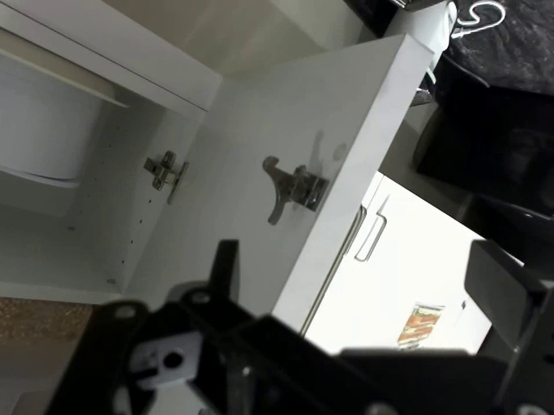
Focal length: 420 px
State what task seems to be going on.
Opening or closing a cabinet door
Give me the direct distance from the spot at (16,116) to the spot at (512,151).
It comes to 135.2 centimeters.
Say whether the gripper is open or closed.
Open
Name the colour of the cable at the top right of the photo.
White
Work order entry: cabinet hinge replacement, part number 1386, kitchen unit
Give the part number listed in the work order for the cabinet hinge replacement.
The part number listed is 1386.
